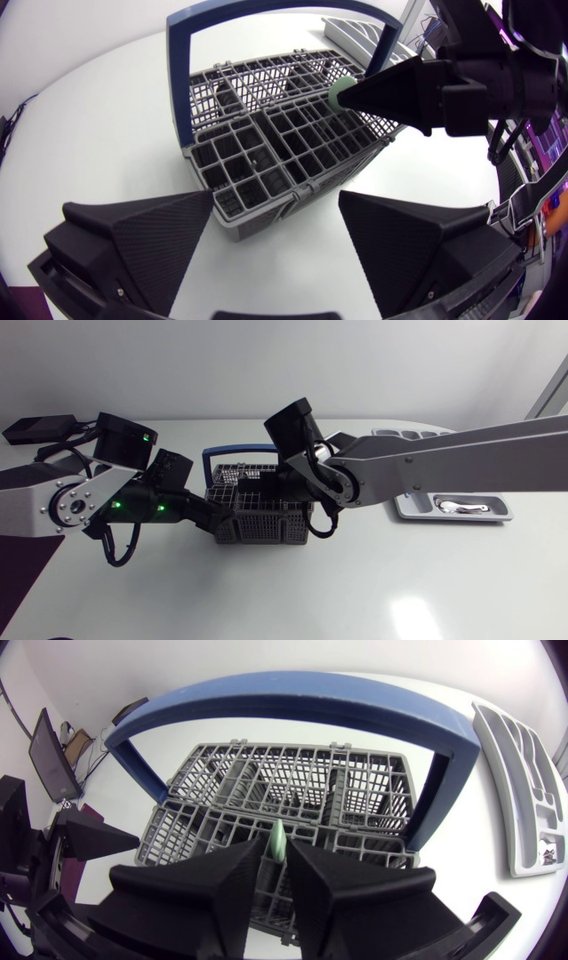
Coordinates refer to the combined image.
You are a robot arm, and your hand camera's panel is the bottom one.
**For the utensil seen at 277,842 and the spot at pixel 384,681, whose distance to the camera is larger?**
spot at pixel 384,681

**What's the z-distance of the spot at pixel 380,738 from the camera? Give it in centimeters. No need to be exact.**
31

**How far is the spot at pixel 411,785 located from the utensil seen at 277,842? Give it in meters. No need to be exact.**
0.11

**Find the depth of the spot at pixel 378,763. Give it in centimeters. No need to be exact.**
15

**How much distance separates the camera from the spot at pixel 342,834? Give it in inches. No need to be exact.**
5

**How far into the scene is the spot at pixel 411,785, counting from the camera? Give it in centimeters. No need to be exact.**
13

